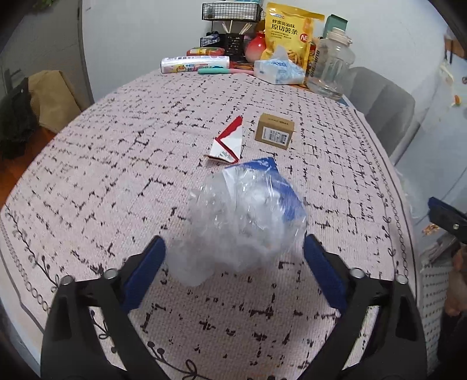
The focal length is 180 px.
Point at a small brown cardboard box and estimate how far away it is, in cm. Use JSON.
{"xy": [274, 131], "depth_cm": 21.4}
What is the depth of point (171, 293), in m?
0.110
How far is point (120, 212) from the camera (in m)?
0.147
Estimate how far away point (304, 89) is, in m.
0.439
